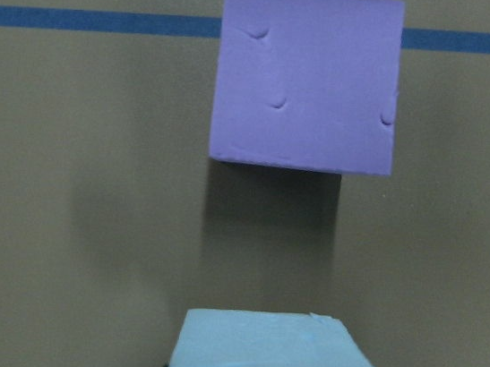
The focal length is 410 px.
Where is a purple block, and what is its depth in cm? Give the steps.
Pixel: (305, 98)
Edge pixels: (218, 70), (396, 89)
Size in the image = sqrt((396 - 218)**2 + (89 - 70)**2) = 179 px
Real size ~ 6.0 cm
Distance from the camera = focal length * real size / size in the image = 410 * 6.0 / 179 = 13.7 cm
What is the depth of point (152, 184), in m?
0.199
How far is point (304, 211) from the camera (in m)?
0.198
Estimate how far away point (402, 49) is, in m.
0.200
